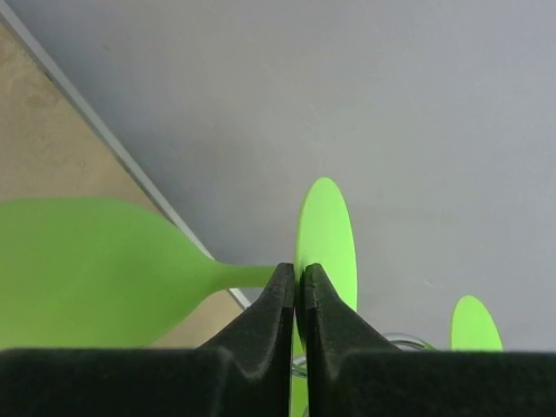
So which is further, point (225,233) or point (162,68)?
Point (225,233).
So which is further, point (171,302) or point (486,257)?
Point (486,257).
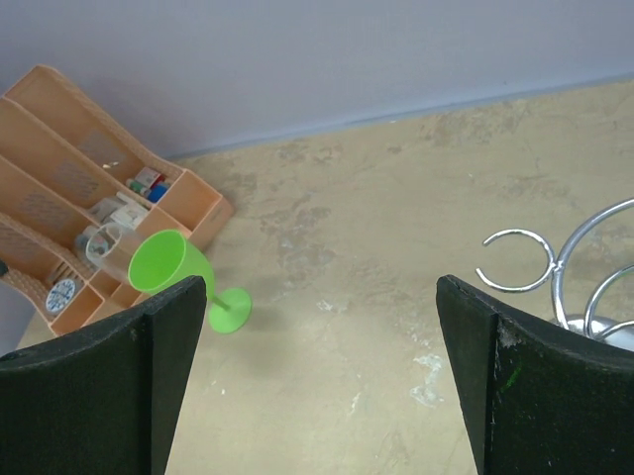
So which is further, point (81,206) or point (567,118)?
Point (81,206).
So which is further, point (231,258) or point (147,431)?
Point (231,258).
